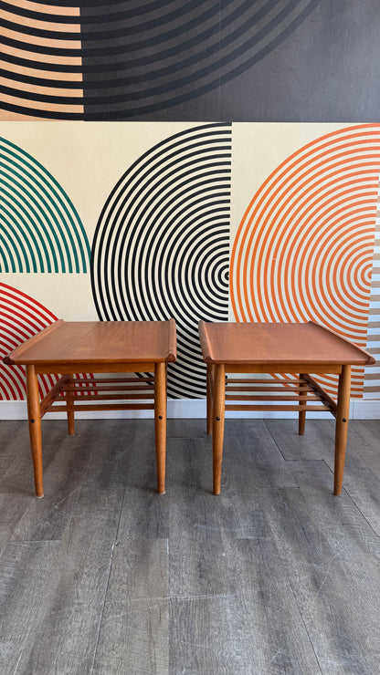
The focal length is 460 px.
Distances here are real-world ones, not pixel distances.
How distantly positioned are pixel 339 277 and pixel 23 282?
185cm

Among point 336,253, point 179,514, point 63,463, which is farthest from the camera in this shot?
point 336,253

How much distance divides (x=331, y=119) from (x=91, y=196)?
1387mm

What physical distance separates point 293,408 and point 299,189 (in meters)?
1.29

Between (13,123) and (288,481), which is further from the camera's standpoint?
(13,123)

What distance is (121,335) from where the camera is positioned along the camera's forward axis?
2.23m

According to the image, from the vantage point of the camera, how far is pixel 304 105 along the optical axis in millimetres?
2502

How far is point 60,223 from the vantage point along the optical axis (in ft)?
8.57

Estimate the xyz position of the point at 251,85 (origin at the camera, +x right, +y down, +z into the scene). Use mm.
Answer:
(332, -1360, 2475)

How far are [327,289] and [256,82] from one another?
1.21m

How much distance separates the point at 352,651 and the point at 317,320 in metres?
1.83

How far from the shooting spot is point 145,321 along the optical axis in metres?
2.56

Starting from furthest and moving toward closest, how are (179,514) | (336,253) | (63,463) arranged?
(336,253), (63,463), (179,514)

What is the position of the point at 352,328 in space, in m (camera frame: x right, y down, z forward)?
(0.98, -0.05, 2.78)

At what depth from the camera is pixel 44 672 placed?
1183 mm

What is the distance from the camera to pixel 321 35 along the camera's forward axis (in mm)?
2428

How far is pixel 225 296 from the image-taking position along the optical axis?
2717 millimetres

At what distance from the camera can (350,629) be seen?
51.5 inches

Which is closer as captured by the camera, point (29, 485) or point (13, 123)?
point (29, 485)

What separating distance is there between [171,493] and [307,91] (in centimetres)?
219

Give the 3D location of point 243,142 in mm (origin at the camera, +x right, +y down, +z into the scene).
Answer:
(295, -1076, 2535)

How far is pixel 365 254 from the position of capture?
2.68 metres

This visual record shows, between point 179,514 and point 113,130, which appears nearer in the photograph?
point 179,514
